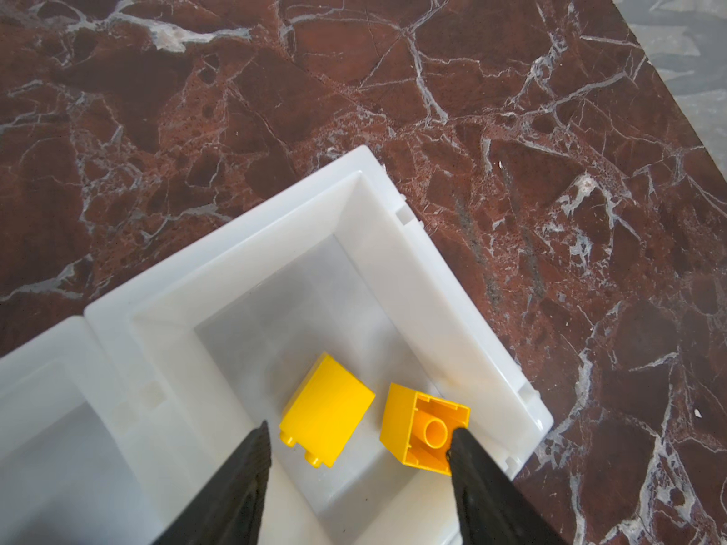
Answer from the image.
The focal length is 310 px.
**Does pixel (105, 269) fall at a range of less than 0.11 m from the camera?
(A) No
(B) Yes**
A

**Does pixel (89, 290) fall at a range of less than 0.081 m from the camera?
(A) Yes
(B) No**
B

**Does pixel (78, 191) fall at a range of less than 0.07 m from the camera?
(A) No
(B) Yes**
A

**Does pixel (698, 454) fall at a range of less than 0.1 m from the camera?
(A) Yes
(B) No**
B

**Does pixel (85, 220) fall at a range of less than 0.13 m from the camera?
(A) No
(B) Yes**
A

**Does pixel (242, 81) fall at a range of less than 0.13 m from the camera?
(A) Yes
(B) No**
B

